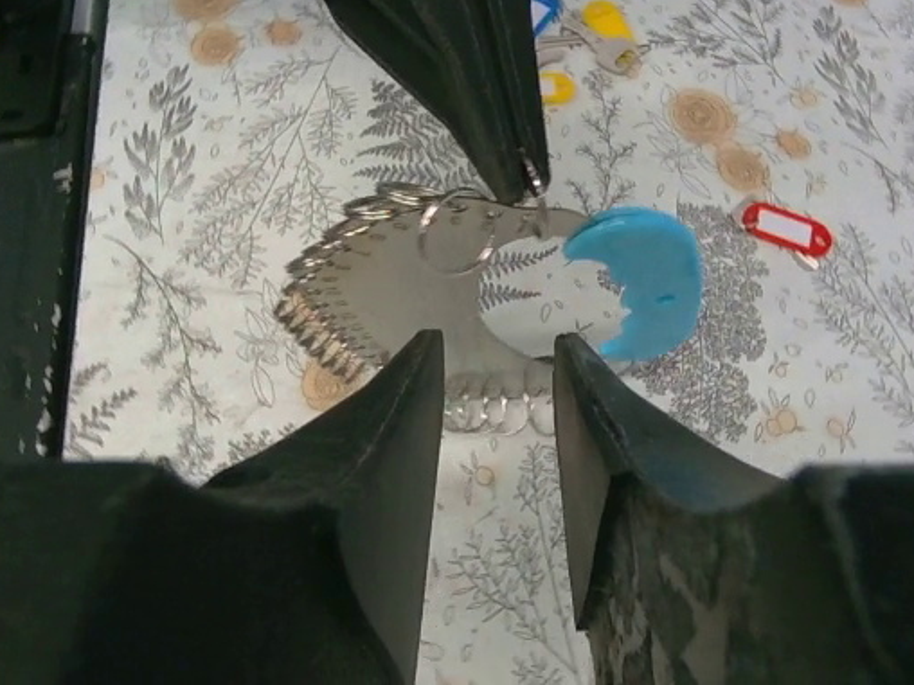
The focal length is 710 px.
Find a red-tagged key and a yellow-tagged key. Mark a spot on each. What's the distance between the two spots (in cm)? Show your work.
Red-tagged key: pixel (769, 222), depth ≈ 37.5 cm
Yellow-tagged key: pixel (605, 18), depth ≈ 43.2 cm
Offset across the image ≈ 15.1 cm
Depth offset = 43.2 - 37.5 = 5.7 cm
Straight-line distance = √(offset across the image² + depth offset²) = √(15.1² + 5.7²) = 16.1 cm
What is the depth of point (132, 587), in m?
0.03
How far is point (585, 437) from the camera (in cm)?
9.3
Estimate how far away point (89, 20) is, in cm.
40.1
